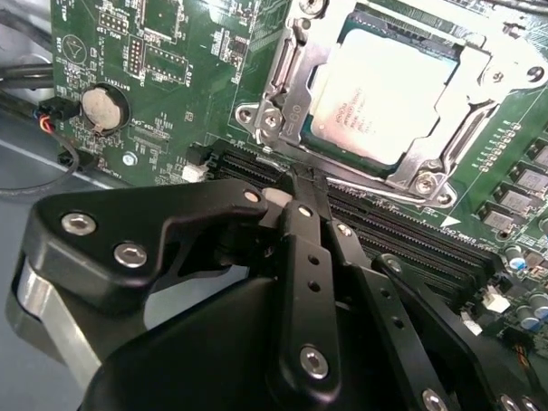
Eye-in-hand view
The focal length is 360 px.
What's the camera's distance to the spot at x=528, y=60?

Approximately 121 millimeters.

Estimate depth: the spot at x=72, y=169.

Maybe 177 millimeters.

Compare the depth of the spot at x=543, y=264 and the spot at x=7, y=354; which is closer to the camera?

The spot at x=7, y=354 is in front.

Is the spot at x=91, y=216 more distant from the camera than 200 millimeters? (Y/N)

N.

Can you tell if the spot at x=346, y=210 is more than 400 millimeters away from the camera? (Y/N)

N.

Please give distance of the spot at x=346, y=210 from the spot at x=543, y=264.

92 millimeters or so.

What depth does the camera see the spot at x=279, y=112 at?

Looks like 148 millimeters.

